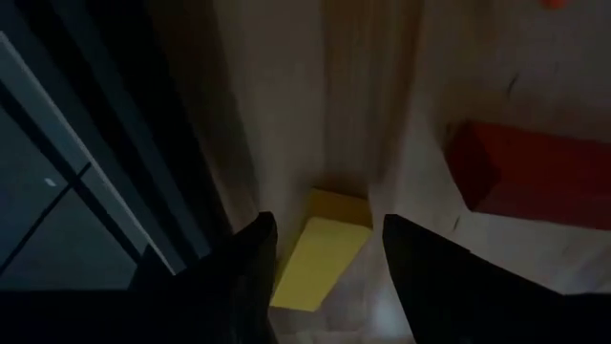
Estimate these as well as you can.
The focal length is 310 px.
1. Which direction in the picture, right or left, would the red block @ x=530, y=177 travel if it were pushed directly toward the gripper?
Left
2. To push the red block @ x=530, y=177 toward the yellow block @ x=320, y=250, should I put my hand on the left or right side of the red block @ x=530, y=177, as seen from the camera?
Right
